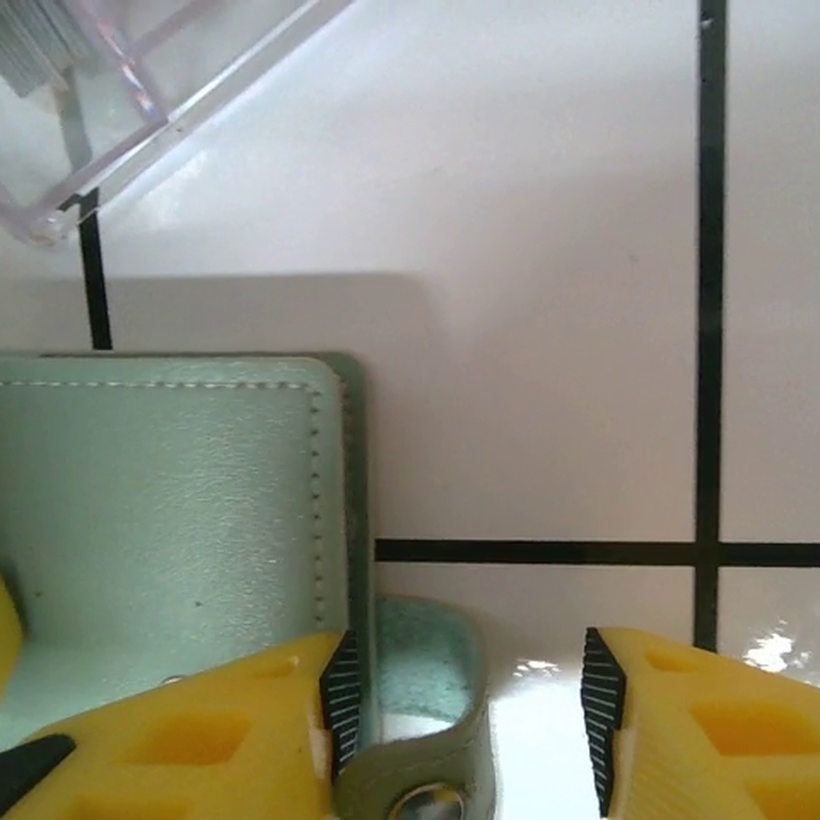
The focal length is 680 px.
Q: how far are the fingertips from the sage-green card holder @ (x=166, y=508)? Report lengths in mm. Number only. 53
